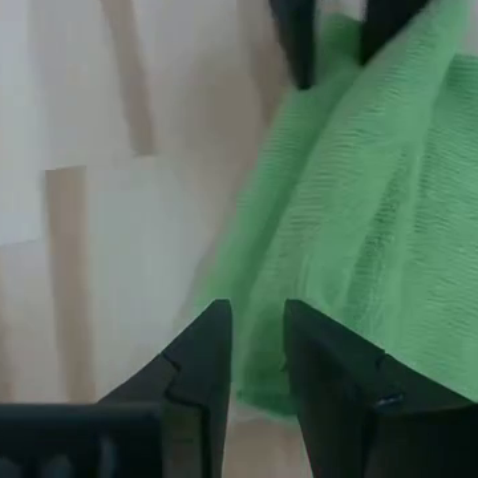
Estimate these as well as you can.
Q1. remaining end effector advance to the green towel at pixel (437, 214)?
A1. 60 millimetres

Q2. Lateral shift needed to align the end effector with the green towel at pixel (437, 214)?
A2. Right by 73 millimetres

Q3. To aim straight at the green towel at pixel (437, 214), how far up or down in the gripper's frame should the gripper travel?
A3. Up by 8 millimetres

